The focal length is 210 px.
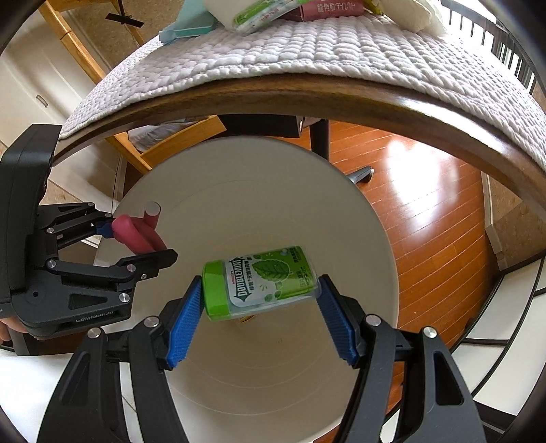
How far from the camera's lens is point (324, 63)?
72 millimetres

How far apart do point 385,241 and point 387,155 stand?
138.5 cm

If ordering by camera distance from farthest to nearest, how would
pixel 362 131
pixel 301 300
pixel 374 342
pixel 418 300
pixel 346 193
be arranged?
1. pixel 362 131
2. pixel 418 300
3. pixel 346 193
4. pixel 301 300
5. pixel 374 342

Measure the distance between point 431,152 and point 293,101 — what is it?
1668mm

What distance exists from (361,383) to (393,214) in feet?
4.079

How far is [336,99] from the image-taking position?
0.242 feet

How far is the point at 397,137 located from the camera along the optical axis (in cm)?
119.9

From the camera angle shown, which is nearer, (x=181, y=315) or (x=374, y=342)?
(x=374, y=342)

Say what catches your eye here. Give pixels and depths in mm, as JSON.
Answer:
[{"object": "green gum bottle", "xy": [259, 283], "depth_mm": 114}, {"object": "open white bin", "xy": [358, 218], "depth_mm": 147}]

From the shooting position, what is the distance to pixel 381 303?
0.415ft

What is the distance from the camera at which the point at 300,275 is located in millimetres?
115

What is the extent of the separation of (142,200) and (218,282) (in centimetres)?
16.8

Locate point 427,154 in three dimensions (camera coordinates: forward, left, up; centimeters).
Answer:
(110.7, -117.7, 56.1)

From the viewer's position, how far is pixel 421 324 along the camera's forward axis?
33.06 inches

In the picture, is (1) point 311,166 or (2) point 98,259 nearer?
(1) point 311,166

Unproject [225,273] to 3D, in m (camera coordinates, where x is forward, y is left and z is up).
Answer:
(0.119, 0.022, -0.024)

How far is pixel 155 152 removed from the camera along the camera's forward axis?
1191 mm

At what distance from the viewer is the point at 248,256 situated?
12.6cm
